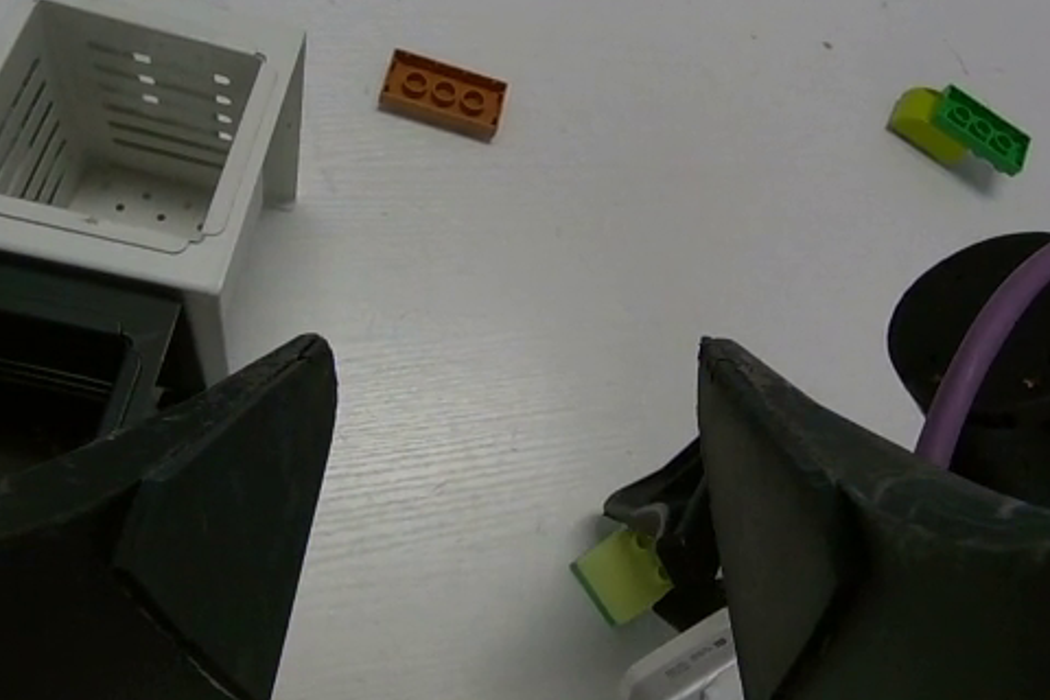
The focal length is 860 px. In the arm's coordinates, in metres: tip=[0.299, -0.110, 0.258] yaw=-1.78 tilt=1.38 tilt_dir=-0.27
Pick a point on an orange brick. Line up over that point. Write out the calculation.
Orange brick: pixel (436, 92)
Spot straight below the gripper: (352, 565)
Offset right in the picture ≈ 0.016 m
Offset up in the picture ≈ 0.238 m
Picture right, in the arm's axes = (cos(yaw), sin(yaw)) = (cos(-1.78), sin(-1.78)) = (-0.208, -0.978)
Picture up, in the arm's axes = (-sin(yaw), cos(yaw)) = (0.978, -0.208)
Move = offset right * picture right + offset up * picture up = 0.016 * (-0.208, -0.978) + 0.238 * (0.978, -0.208) = (0.229, -0.065) m
Goal = tip + move = (0.299, -0.110) + (0.229, -0.065) = (0.528, -0.175) m
Distance to move = sqrt(0.229^2 + (-0.065)^2) = 0.238 m
Lined up before the move (within 0.02 m)? 0.238 >= 0.02, so no
